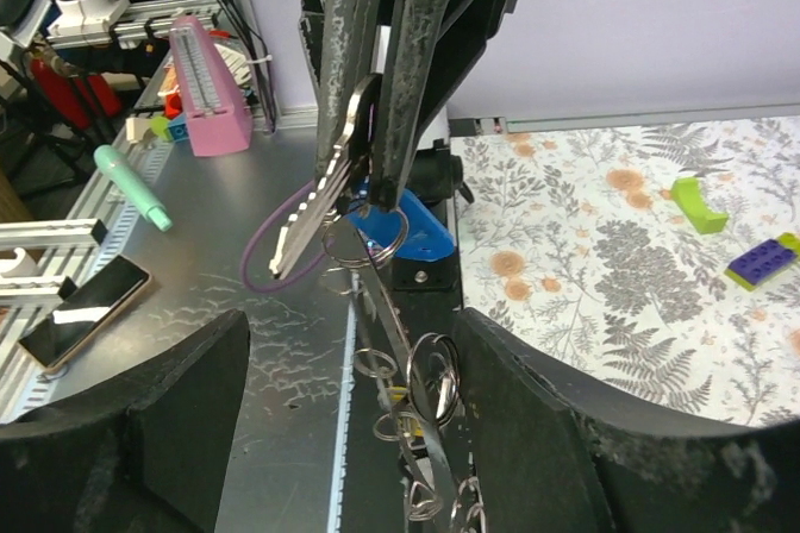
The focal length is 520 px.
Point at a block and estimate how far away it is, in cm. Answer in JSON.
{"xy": [707, 220], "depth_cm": 60.7}
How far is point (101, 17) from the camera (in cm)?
120.4
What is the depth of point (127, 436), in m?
0.069
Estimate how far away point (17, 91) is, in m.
2.346
